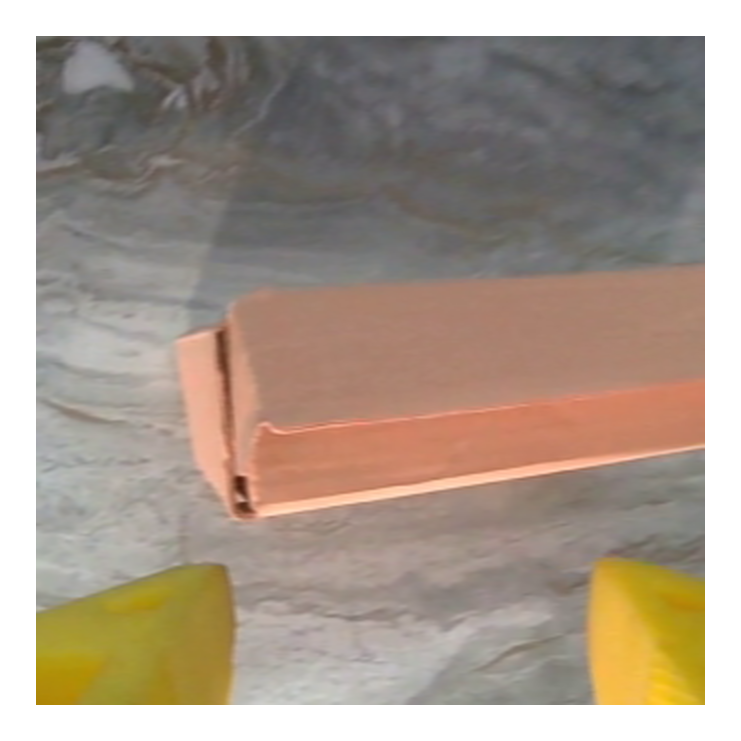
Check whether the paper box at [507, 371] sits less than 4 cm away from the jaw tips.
Nope.
